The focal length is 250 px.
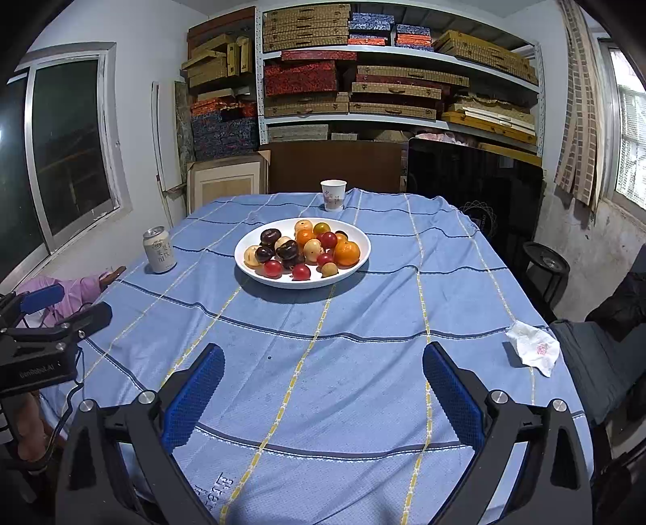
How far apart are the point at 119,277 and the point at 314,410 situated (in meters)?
0.54

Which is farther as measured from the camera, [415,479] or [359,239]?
[359,239]

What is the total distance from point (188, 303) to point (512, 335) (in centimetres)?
49.9

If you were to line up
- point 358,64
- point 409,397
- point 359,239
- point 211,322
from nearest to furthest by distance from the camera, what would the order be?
point 409,397 < point 211,322 < point 359,239 < point 358,64

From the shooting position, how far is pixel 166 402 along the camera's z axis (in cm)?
6.1

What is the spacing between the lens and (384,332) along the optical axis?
1.070 feet

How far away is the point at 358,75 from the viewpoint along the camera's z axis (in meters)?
1.13

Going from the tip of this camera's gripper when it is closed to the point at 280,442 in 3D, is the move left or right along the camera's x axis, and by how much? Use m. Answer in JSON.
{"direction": "left", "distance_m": 0.044}

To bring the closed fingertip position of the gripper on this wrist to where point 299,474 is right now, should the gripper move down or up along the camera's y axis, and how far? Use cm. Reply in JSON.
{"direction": "down", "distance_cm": 14.3}

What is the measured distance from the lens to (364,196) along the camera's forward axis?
806mm

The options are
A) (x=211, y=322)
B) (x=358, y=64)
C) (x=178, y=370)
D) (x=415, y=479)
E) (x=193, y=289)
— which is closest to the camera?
(x=415, y=479)

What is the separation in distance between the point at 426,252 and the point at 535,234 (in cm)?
152.3

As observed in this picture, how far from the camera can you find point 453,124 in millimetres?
1168

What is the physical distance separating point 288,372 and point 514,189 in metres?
1.68

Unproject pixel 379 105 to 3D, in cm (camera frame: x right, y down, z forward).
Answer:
(32.2, -100.2, 119.6)

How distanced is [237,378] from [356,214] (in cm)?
55.0

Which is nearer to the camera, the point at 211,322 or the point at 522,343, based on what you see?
the point at 522,343

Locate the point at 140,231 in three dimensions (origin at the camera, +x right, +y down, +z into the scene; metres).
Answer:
(-1.177, -0.282, 1.251)

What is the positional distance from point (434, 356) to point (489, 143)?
175.8 centimetres

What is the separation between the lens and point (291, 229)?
55.9 centimetres

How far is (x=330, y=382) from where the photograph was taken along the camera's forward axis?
263 mm

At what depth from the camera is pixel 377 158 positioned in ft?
4.45

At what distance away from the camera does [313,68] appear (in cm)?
104.7

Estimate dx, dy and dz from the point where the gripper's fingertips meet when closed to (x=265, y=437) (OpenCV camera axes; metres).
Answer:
(-0.059, 0.123, 0.074)

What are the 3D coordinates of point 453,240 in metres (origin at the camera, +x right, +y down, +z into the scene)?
(0.307, -0.083, 0.533)

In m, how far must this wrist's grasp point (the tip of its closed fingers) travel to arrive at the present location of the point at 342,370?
0.17

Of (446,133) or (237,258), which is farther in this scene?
(446,133)
